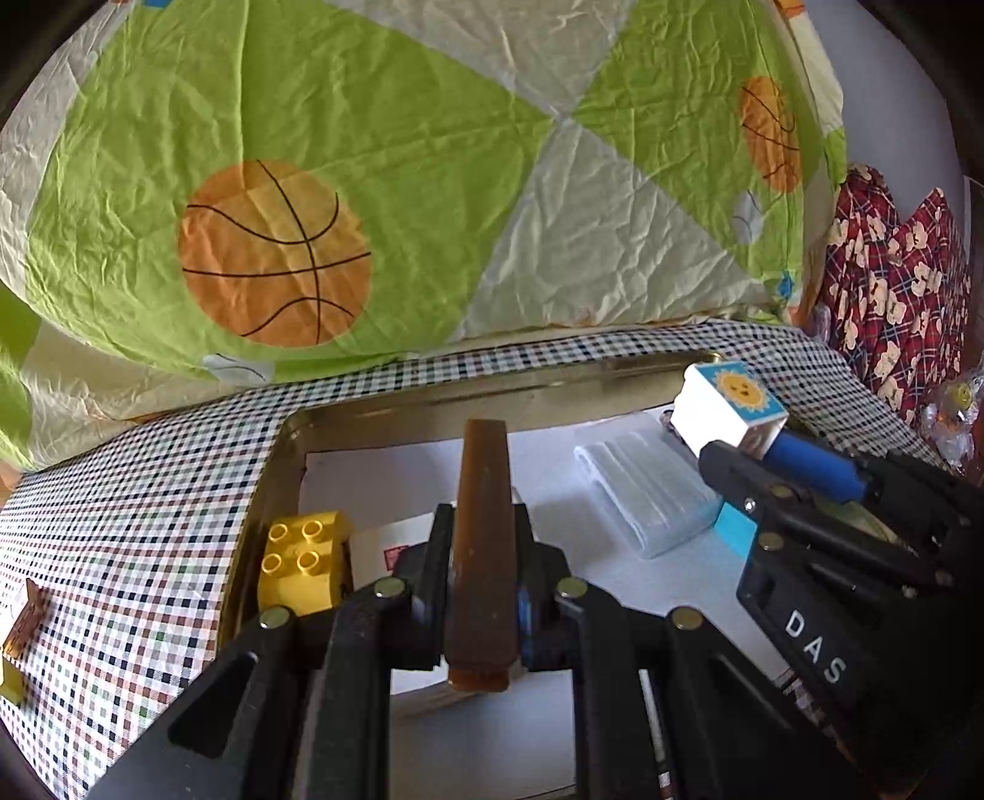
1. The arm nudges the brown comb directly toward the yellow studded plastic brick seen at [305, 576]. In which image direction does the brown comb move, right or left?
left
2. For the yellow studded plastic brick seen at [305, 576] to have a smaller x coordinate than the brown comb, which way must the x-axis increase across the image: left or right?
right
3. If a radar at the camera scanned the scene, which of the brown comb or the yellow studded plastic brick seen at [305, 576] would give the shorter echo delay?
the brown comb
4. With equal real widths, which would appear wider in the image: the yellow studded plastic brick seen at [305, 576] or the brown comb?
the brown comb
